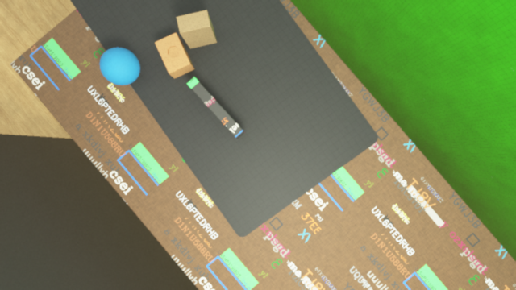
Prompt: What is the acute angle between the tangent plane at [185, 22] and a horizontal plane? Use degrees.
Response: 0

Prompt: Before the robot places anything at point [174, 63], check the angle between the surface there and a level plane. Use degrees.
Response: 0

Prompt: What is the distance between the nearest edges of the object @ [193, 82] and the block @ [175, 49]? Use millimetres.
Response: 31

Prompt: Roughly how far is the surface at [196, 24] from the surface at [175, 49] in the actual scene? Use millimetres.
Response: 78

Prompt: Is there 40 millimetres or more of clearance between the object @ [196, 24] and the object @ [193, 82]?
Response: Yes.

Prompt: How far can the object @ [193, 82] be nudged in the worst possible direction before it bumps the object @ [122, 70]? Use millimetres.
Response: 106

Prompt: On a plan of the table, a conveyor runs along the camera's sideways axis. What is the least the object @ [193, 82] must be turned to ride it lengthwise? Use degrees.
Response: 48

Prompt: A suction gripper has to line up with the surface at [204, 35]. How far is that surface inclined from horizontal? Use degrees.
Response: 90

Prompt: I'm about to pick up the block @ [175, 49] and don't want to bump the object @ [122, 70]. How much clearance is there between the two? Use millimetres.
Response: 46

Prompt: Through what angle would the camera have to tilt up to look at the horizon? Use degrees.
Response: 89

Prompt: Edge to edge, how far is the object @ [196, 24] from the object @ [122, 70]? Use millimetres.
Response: 104

